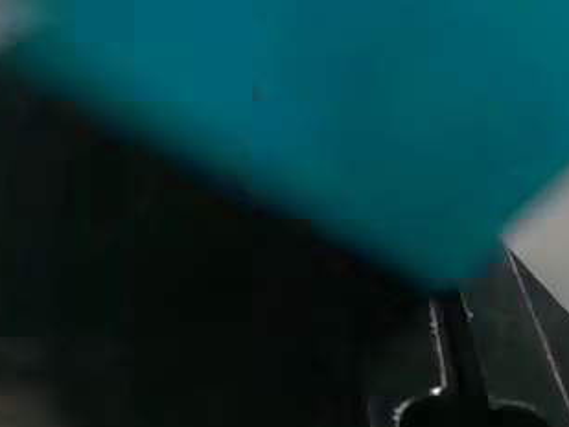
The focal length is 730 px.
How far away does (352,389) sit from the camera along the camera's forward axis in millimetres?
62

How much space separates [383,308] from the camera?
0.066m

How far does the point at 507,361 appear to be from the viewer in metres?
0.061

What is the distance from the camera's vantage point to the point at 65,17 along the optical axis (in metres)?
0.064

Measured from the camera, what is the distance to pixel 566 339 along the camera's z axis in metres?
0.065

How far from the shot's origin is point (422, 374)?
6.1cm
